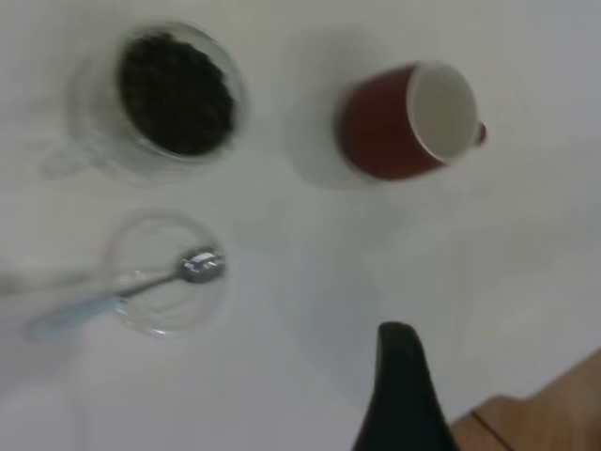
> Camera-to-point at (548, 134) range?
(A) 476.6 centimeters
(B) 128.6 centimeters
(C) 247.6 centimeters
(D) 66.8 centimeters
D
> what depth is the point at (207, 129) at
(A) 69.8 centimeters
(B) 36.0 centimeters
B
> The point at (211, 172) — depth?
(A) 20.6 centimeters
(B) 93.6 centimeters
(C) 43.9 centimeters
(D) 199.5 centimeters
C
